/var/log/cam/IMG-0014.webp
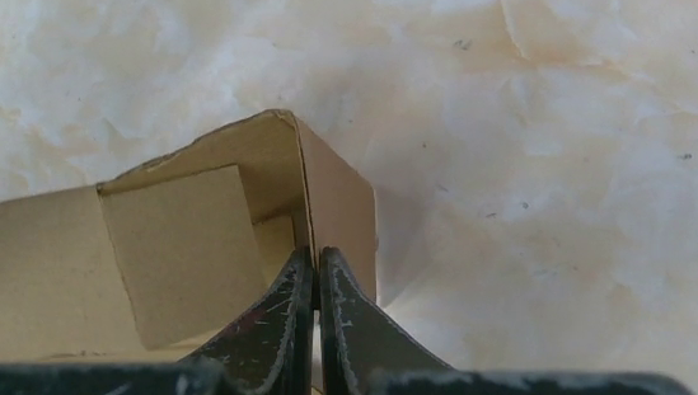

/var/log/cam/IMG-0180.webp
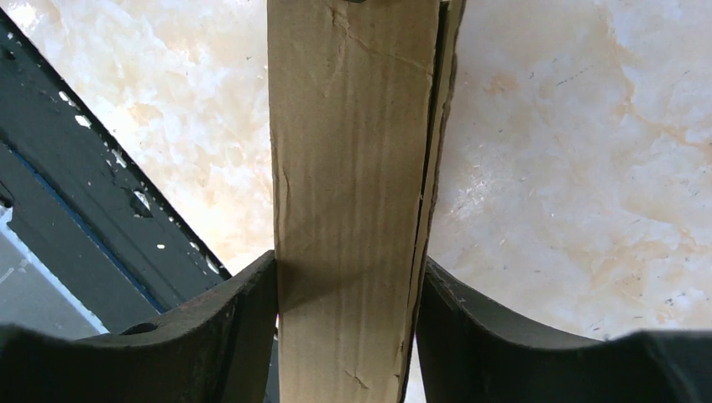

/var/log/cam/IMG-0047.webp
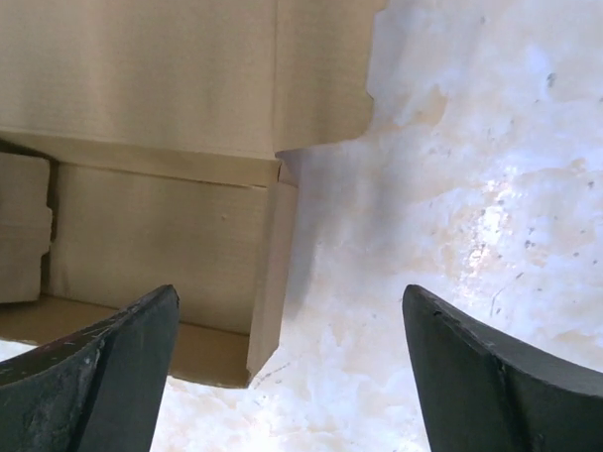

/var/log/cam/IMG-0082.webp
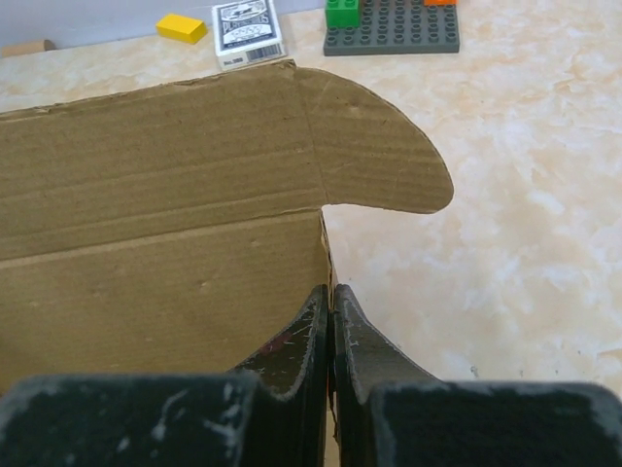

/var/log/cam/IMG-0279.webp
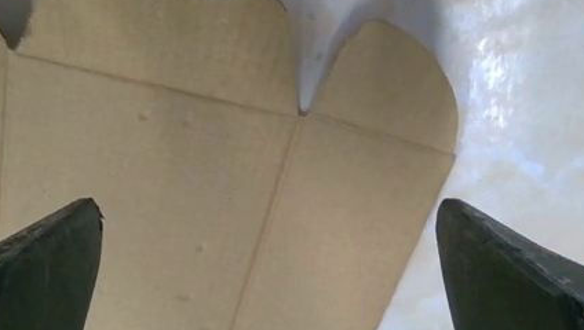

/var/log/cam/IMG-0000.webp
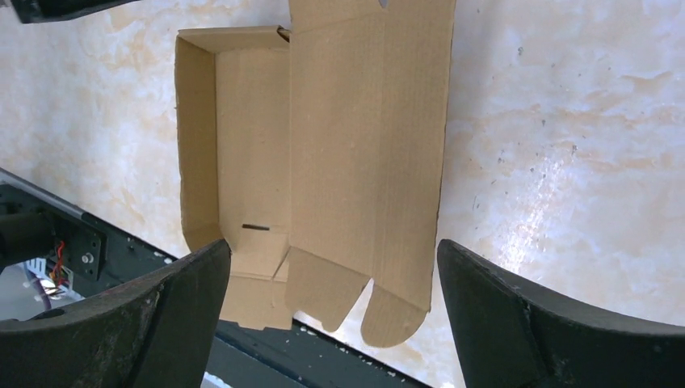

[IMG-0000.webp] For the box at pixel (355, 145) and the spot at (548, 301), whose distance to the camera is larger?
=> box at pixel (355, 145)
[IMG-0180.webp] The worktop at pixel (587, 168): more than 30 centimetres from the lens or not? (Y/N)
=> N
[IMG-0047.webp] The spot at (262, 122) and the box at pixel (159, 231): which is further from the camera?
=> box at pixel (159, 231)
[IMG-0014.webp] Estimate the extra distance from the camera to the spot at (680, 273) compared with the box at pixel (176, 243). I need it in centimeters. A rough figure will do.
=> 3
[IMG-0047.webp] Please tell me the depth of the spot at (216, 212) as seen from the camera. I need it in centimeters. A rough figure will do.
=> 26
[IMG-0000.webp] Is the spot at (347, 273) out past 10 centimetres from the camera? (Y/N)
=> Y
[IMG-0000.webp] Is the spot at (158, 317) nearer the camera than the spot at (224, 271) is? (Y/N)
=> Y
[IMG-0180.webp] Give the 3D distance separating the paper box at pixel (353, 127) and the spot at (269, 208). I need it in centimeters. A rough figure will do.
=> 14
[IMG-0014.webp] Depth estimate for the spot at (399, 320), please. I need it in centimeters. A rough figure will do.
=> 21
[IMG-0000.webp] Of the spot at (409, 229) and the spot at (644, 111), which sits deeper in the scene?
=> spot at (644, 111)
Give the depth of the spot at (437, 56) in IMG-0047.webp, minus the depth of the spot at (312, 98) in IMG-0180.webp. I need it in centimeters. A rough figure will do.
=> 11
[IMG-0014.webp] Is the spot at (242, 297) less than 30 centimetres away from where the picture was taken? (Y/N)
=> Y
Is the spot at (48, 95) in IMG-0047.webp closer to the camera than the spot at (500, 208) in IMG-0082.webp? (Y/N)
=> Y
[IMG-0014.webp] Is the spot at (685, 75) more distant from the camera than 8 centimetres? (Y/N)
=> Y
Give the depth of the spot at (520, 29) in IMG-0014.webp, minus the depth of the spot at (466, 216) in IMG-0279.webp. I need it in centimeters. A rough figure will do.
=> 8
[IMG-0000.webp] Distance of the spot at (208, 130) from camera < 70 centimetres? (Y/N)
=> Y
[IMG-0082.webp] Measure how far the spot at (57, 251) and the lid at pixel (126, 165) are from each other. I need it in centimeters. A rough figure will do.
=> 5
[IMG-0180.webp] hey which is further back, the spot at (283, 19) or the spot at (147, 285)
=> spot at (147, 285)
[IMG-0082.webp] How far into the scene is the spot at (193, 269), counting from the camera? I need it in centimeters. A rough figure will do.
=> 15
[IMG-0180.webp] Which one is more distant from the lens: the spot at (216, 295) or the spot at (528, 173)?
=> spot at (528, 173)
